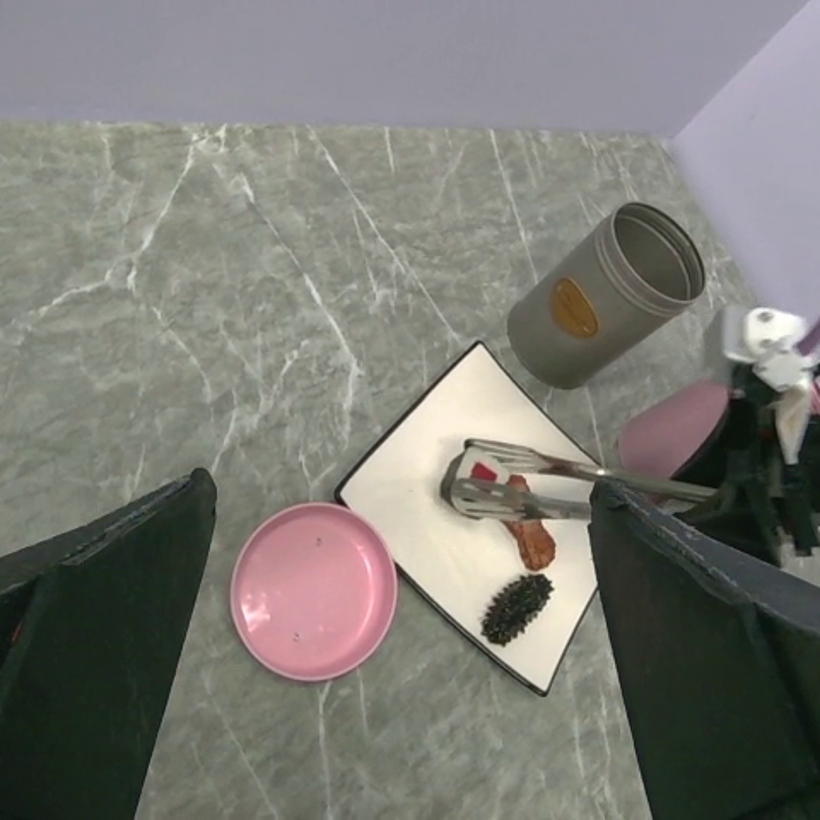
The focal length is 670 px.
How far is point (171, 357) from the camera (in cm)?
48.8
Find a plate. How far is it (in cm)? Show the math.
Location: (313, 579)
Edges: (252, 653), (375, 530)
Apparent size = √((375 - 252)² + (653 - 530)²) = 174 px
Real size ≈ 11.3 cm
Depth = focal length × real size / apparent size = 670 × 11.3 / 174 = 43.5 cm
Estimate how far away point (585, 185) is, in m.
0.833
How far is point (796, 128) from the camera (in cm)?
87.4
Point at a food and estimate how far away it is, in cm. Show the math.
Location: (515, 607)
Edges: (497, 592), (532, 621)
Apparent size = √((532 - 497)² + (621 - 592)²) = 45 px
Real size ≈ 3.3 cm
Depth = focal length × real size / apparent size = 670 × 3.3 / 45 = 49.1 cm
